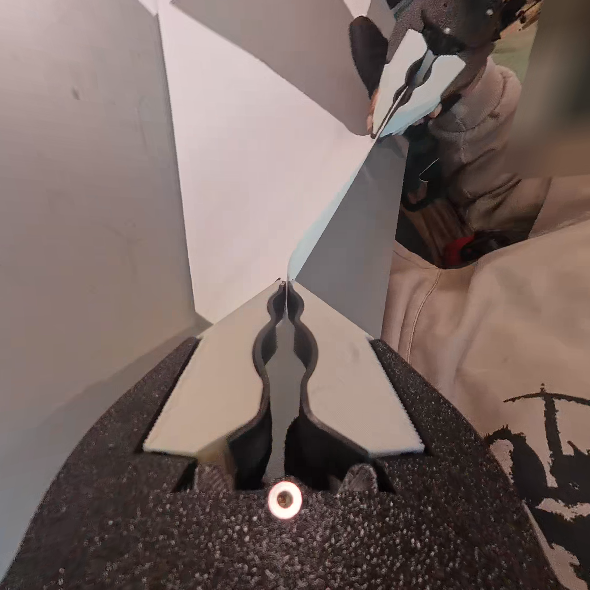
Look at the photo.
* **foreground pick, the surface at (x=6, y=457) vs the beige sweatshirt at pixel (x=506, y=306):** the surface at (x=6, y=457)
